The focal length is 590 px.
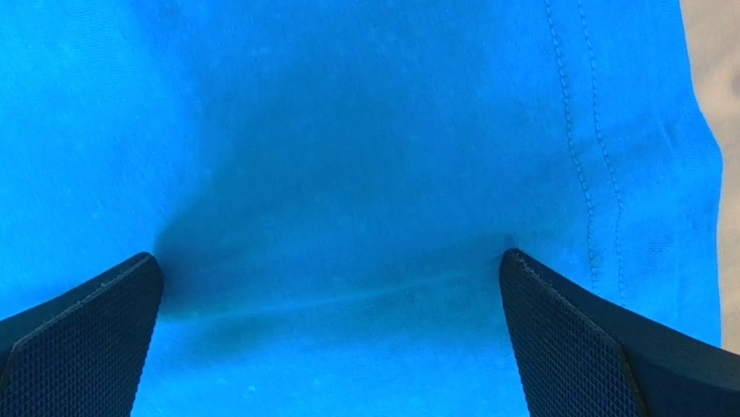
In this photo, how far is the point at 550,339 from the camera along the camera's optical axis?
0.379 ft

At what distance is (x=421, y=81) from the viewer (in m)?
0.14

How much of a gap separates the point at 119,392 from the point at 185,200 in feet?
0.15

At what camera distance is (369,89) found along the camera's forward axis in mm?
135

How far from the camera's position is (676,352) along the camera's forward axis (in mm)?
84

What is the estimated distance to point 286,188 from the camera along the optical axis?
14.3 centimetres

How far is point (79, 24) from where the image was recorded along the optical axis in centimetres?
12.9

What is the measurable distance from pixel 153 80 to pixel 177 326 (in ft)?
0.22

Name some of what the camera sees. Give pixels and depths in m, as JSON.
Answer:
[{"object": "cloth", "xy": [340, 130], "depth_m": 0.139}]

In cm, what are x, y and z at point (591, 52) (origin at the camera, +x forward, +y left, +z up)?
(13.3, -4.9, 3.5)

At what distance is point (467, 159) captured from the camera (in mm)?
142

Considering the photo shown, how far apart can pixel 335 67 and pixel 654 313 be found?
10.5 cm

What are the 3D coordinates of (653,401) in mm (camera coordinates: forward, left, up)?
(77, -36, -25)

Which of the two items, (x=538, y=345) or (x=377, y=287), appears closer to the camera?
(x=538, y=345)

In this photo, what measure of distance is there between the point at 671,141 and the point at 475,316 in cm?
6.4

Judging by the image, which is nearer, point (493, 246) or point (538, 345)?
point (538, 345)

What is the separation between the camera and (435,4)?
128mm

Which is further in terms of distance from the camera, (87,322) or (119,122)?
(119,122)
